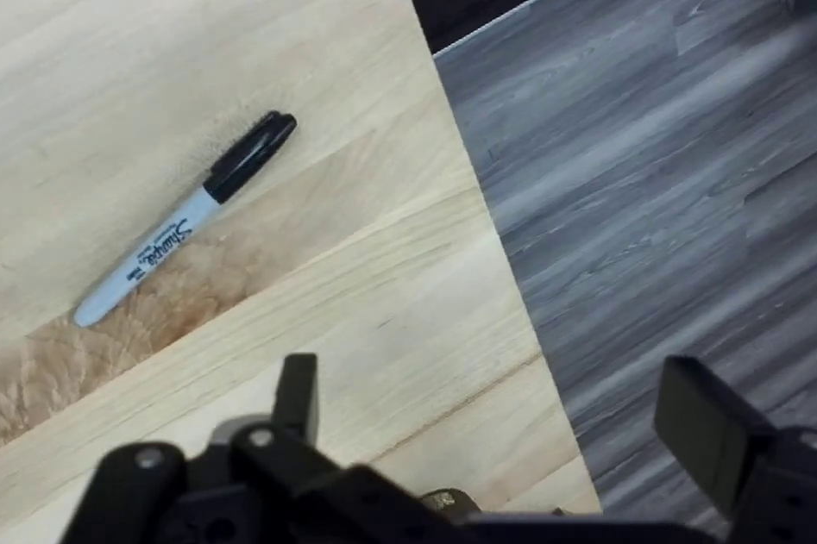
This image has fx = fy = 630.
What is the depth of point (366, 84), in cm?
29.7
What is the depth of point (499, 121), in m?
1.330
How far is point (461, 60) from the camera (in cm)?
124.3
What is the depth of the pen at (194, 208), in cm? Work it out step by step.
Real size ≈ 13.7 cm
Opposite edges: (78, 325), (288, 115)
Apparent size = √((288 - 78)² + (325 - 115)²) = 297 px
Distance from the camera = focal length × real size / apparent size = 630 × 13.7 / 297 = 29.1 cm
